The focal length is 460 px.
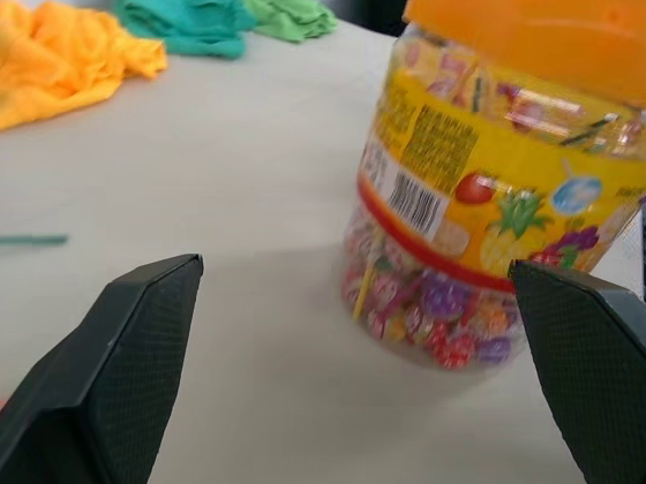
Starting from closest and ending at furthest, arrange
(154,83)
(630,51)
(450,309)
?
(630,51) → (450,309) → (154,83)

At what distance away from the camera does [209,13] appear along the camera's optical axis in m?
0.636

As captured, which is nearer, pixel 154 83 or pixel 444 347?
pixel 444 347

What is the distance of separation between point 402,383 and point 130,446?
0.707 ft

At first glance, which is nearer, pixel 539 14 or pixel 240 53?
pixel 539 14

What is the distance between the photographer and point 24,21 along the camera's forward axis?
438 millimetres

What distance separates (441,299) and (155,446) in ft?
0.564

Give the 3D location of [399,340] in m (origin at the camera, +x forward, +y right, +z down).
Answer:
(0.259, 0.042, 0.056)

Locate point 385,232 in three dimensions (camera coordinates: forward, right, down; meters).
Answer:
(0.226, 0.030, -0.005)

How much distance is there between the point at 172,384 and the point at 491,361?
0.708 feet

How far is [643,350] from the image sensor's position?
0.063m

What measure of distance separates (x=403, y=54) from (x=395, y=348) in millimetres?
158

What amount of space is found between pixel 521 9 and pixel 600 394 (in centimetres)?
13.1

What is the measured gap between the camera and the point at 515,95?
0.161 meters

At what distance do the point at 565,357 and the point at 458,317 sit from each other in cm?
15.0

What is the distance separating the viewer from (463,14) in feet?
0.538

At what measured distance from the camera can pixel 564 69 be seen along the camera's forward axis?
5.88 inches

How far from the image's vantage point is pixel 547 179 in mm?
169

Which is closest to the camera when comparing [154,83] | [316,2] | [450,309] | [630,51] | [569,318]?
[569,318]

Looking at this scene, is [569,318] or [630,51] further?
[630,51]

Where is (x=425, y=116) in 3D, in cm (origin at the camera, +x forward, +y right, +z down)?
(18.6, 4.1, -5.1)

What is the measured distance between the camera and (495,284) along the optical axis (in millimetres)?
203

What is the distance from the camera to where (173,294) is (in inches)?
3.25
